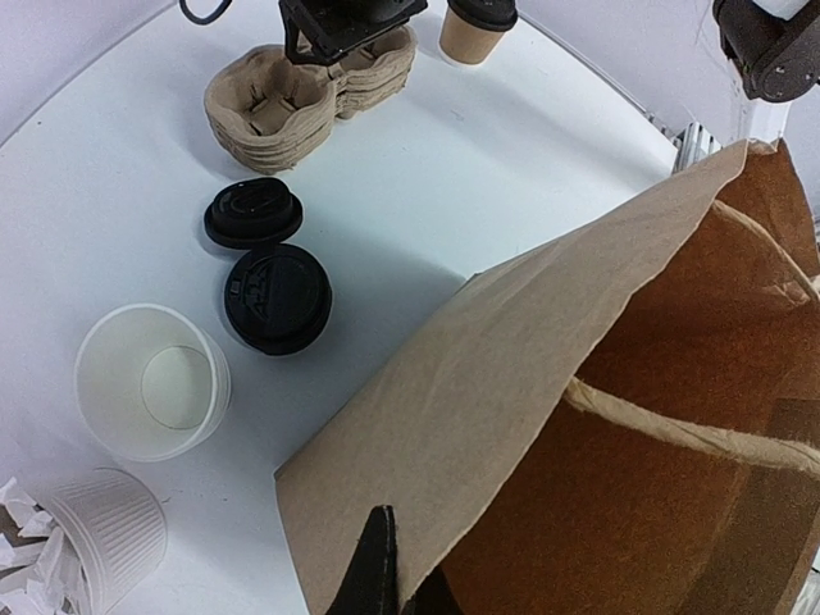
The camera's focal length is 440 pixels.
- Considering the location of the round black lid seen at <277, 288>, what displacement along the camera's left/right, up/down and forward/back would the lidless white cup seen at <151, 377> need to reach it? (in m) Count right and up and forward as positive.
= [0.085, 0.066, 0.059]
- Would you say the round black lid seen at <277, 288> is narrower than 0.04 m?
= no
